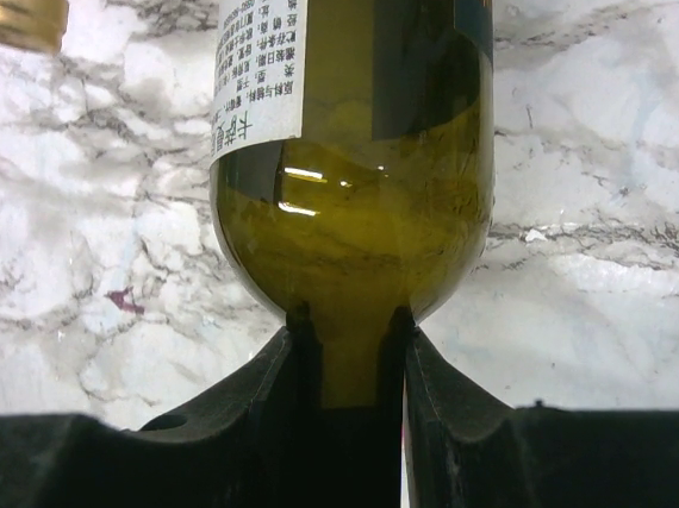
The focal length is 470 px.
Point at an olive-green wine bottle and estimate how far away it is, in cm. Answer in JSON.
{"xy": [352, 173], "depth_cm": 9.3}
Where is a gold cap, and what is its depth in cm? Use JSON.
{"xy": [29, 11], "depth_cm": 12.5}
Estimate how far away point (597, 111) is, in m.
0.22
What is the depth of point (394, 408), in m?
0.12
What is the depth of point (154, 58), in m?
0.27
